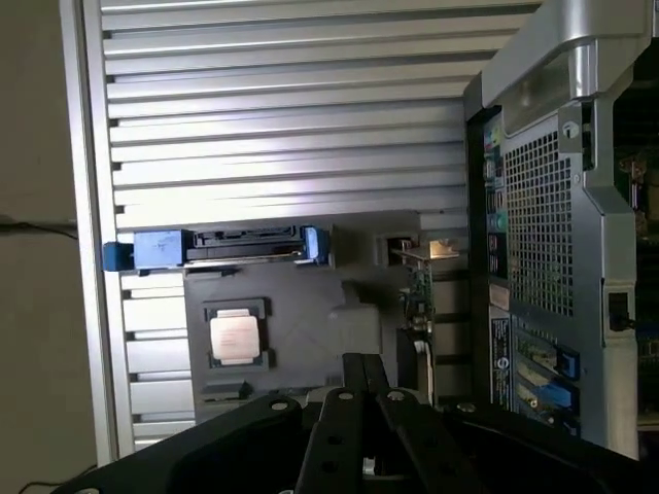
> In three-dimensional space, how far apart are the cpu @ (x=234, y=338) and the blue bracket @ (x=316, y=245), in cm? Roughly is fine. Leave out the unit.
18
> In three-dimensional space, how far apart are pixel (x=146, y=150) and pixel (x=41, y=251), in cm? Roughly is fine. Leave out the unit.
108
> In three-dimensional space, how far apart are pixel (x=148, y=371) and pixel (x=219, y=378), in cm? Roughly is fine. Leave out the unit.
7
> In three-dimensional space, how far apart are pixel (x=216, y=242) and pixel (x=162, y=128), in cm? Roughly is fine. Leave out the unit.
21
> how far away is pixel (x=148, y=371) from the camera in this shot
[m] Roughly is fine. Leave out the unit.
0.37
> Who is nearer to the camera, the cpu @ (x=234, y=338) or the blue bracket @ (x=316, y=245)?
blue bracket
